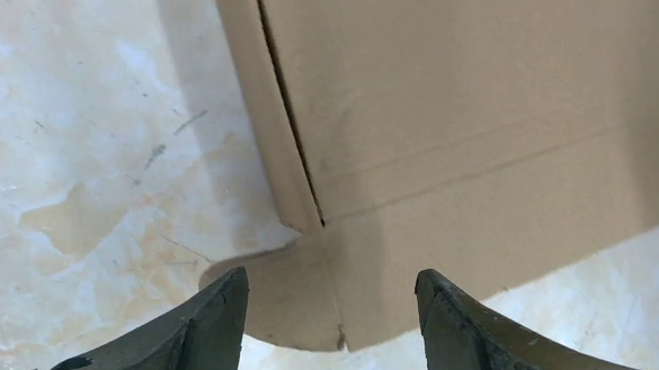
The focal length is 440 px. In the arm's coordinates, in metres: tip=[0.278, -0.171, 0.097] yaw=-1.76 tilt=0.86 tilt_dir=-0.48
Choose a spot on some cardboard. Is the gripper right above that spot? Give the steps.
Cardboard: at (470, 116)
Going straight down, the gripper lands at: (288, 252)
Gap right in the picture: about 0.067 m
Gap up in the picture: about 0.063 m
Picture right, in the arm's axes = (cos(yaw), sin(yaw)) = (cos(-1.76), sin(-1.76)) = (-0.188, -0.982)
Picture up, in the arm's axes = (-sin(yaw), cos(yaw)) = (0.982, -0.188)
Move = gap right * picture right + gap up * picture up = 0.067 * (-0.188, -0.982) + 0.063 * (0.982, -0.188) = (0.049, -0.078) m
New position = tip + move = (0.278, -0.171) + (0.049, -0.078) = (0.327, -0.249) m
Length of the move = sqrt(0.049^2 + (-0.078)^2) = 0.092 m
Lined up (within 0.02 m)? 0.092 >= 0.02, so no
